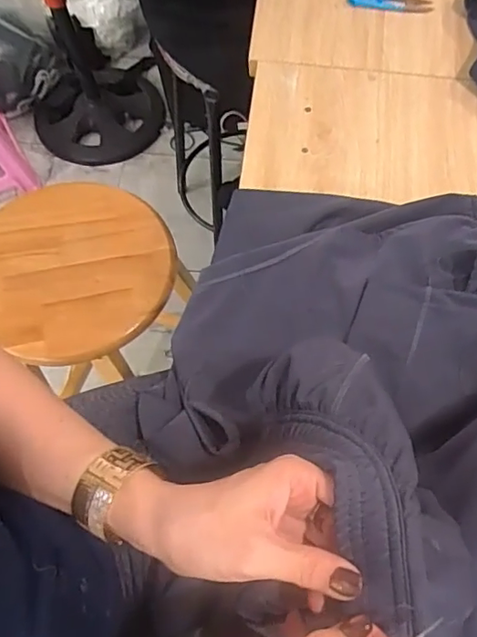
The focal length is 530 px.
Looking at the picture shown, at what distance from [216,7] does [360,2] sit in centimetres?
23.2

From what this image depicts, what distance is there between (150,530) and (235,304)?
0.283m

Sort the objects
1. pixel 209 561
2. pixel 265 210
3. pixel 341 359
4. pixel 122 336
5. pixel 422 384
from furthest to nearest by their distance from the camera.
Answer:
1. pixel 122 336
2. pixel 265 210
3. pixel 422 384
4. pixel 341 359
5. pixel 209 561

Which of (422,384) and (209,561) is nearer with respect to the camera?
(209,561)

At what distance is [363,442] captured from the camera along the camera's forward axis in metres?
0.300

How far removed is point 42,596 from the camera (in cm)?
32.8

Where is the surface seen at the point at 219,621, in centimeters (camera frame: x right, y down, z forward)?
(-1.0, 22.6, 39.5)

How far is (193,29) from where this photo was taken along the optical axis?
0.902 metres

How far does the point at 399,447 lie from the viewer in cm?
28.8

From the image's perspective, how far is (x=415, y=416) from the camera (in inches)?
17.76

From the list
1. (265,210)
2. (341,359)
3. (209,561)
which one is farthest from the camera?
(265,210)

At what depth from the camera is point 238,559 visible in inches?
10.12

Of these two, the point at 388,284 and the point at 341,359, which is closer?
the point at 341,359

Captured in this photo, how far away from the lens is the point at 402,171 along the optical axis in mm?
619

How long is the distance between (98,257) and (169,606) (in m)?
0.498

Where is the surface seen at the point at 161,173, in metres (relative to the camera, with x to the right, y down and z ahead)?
(-0.204, -0.420, 1.626)

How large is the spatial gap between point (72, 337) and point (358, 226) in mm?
404

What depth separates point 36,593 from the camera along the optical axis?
0.318 m

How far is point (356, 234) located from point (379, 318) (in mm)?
107

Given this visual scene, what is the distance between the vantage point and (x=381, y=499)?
0.267 metres

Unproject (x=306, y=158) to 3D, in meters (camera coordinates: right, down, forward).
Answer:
(0.088, -0.191, 0.637)

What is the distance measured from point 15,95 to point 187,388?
4.688ft
